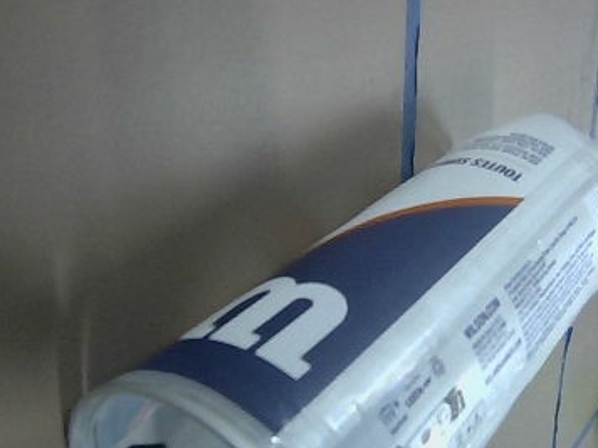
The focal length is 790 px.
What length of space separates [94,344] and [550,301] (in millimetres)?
129

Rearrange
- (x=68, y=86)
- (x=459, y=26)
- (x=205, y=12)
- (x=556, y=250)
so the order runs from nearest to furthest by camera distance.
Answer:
1. (x=68, y=86)
2. (x=205, y=12)
3. (x=556, y=250)
4. (x=459, y=26)

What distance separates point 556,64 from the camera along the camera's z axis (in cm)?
40.5

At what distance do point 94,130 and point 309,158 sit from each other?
8.3cm

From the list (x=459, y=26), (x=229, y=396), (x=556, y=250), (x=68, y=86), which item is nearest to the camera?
(x=229, y=396)

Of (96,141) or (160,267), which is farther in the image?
(160,267)

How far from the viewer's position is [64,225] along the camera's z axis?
18.4 cm

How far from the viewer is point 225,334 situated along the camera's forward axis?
0.170m

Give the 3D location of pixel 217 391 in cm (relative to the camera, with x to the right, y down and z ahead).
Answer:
(-1.6, 3.4, 15.7)

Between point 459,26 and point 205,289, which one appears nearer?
point 205,289

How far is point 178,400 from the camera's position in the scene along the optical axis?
6.21 inches

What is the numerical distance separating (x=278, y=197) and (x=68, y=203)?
7.5cm

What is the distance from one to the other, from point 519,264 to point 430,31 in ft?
0.385

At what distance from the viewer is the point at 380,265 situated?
190 mm

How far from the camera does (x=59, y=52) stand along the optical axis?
0.175 m

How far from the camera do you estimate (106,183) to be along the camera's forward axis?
0.627ft

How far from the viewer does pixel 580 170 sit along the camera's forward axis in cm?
25.4

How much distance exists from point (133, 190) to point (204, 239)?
0.098 feet

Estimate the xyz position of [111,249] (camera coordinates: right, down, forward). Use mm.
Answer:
(-46, 6, 196)

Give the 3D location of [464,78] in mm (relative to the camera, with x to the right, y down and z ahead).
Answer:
(69, -61, 327)

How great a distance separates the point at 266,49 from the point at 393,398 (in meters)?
0.108

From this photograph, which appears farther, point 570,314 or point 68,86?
point 570,314

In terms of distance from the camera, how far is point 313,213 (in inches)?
10.20
